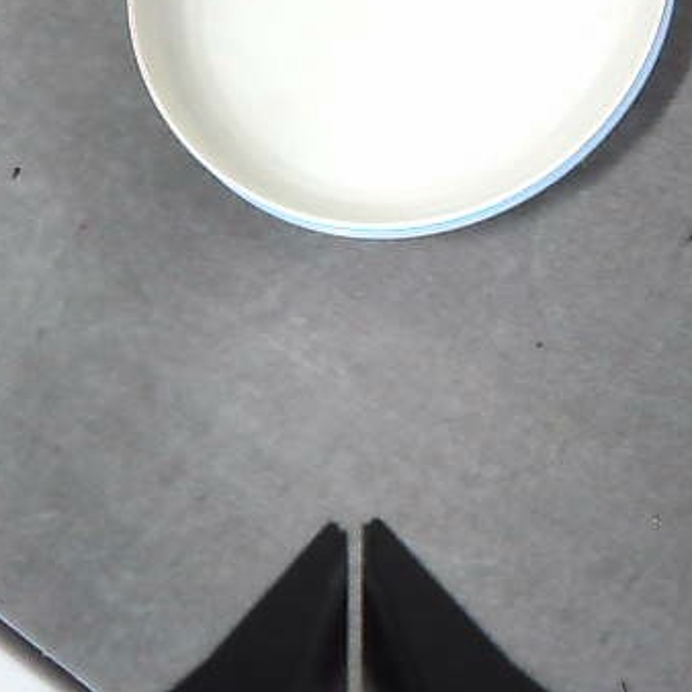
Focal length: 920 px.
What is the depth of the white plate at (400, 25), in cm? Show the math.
True size ≈ 20.4 cm
Edges: (132, 40), (664, 40)
Size in pixels = 664 - 132 = 532 px
Depth = focal length * true size / size in pixels = 920 * 20.4 / 532 = 35.3 cm
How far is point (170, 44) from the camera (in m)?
0.384
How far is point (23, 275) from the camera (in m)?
0.389
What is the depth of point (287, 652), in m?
0.087
